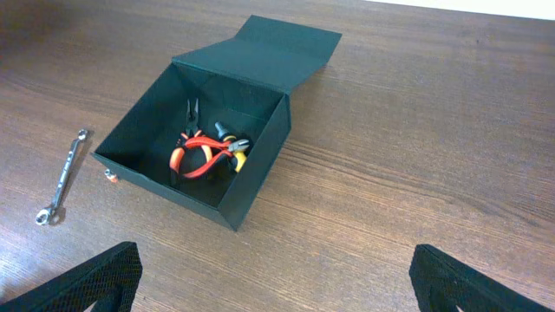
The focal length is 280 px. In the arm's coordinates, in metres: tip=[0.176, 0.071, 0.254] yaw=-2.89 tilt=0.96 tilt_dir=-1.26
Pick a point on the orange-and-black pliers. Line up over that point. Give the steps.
Orange-and-black pliers: at (193, 133)
Spot straight below the gripper: (296, 302)
Error right in the picture ≈ -0.154 m
Error up in the picture ≈ 0.238 m
Picture right, in the arm's axes = (cos(yaw), sin(yaw)) = (cos(-2.89), sin(-2.89)) = (-0.969, -0.249)
Picture up, in the arm's axes = (-sin(yaw), cos(yaw)) = (0.249, -0.969)
Move = error right × picture right + error up × picture up = -0.154 × (-0.969, -0.249) + 0.238 × (0.249, -0.969) = (0.208, -0.192) m
New position = tip + move = (0.176, 0.071) + (0.208, -0.192) = (0.384, -0.121) m
Distance to move = √(0.208² + (-0.192)²) = 0.283 m
Lined up to begin with (within 0.02 m)? 0.283 ≥ 0.02, so no
